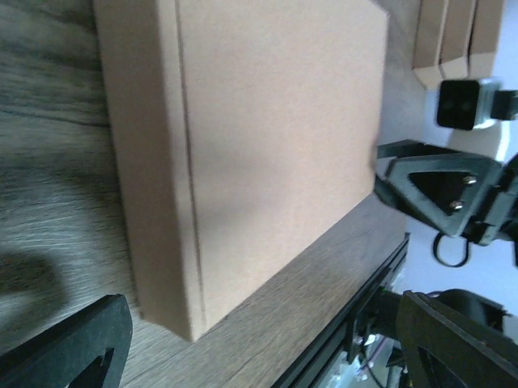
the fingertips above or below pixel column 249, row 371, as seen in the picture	Above.
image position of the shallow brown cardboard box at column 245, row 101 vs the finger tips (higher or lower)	Higher.
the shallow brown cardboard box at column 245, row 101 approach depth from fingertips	3.7 cm.
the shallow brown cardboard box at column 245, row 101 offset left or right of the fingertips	0.6 cm to the left.
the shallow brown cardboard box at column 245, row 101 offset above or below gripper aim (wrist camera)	5.6 cm up.
